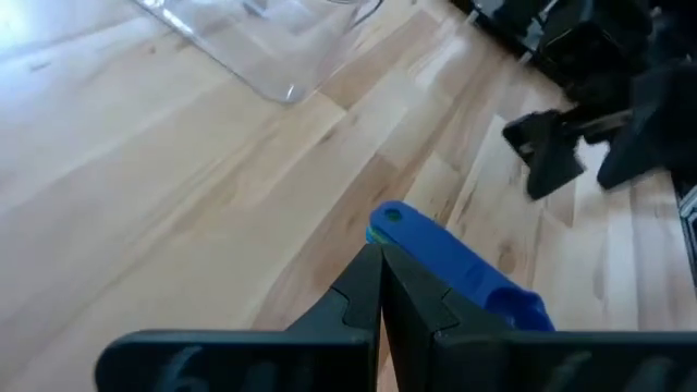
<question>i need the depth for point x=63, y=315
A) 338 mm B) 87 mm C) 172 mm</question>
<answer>C) 172 mm</answer>
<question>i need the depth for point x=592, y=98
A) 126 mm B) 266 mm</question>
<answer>B) 266 mm</answer>
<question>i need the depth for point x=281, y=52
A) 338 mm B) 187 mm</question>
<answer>A) 338 mm</answer>
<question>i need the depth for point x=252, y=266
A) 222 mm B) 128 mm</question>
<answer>A) 222 mm</answer>
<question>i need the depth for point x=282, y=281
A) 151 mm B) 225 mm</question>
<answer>B) 225 mm</answer>
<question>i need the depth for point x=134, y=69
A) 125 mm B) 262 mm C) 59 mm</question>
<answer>B) 262 mm</answer>
